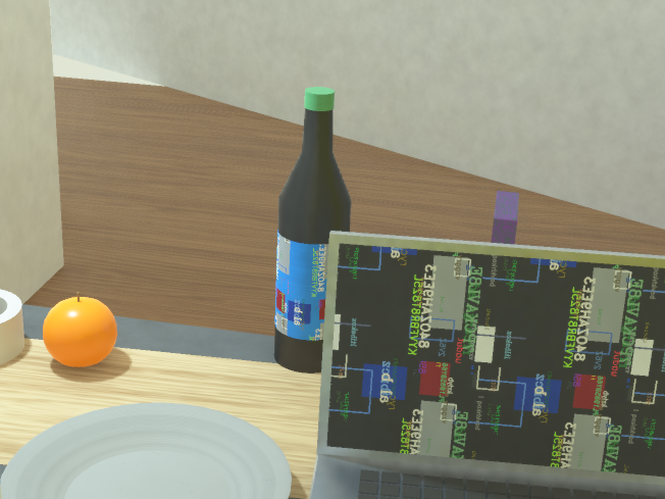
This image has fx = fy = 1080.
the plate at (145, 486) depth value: 0.948 m.
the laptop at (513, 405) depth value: 0.966 m.
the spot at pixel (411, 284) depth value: 0.943 m.
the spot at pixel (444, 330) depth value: 0.952 m.
